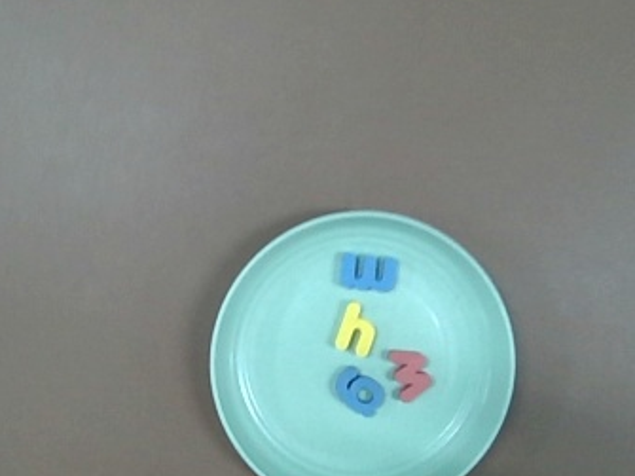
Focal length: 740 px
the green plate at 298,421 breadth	20 cm
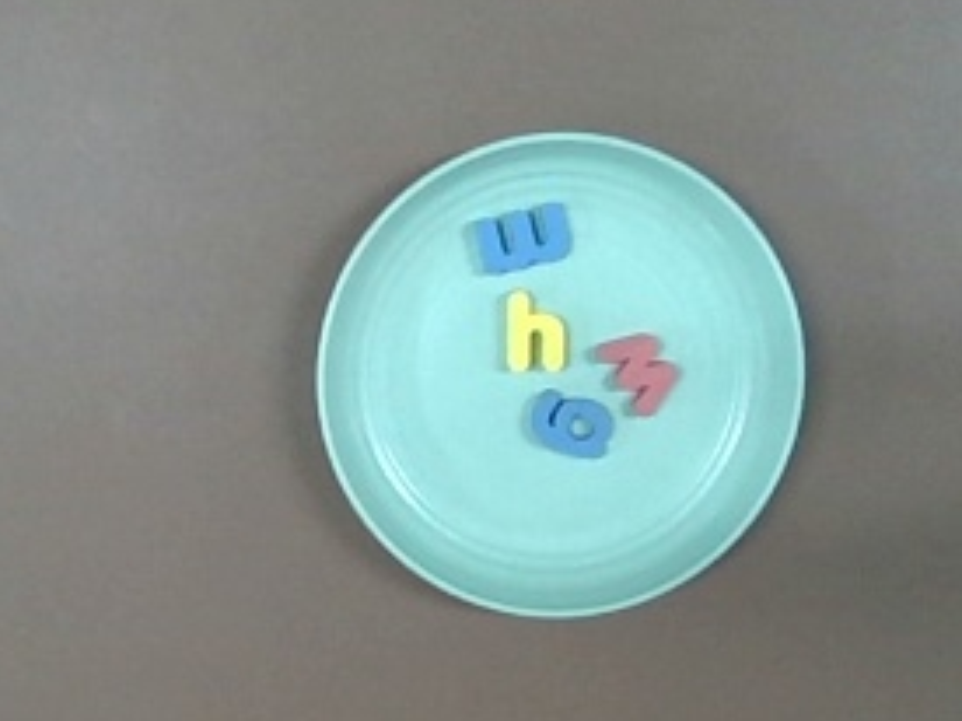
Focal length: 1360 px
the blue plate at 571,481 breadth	20 cm
